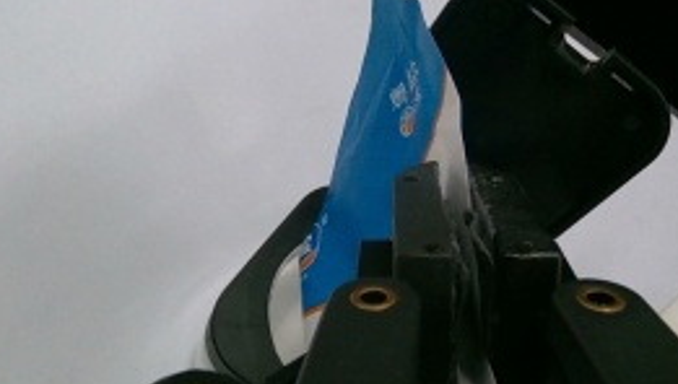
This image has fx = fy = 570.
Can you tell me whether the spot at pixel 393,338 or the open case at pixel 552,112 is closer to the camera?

spot at pixel 393,338

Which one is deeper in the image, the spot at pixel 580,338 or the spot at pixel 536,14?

spot at pixel 536,14

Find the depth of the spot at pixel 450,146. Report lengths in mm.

120

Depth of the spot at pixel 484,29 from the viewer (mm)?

155

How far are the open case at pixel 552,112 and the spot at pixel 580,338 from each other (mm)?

108

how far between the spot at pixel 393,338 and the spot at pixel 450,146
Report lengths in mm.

62

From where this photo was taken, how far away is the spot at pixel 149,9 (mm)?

302

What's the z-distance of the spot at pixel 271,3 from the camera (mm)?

330

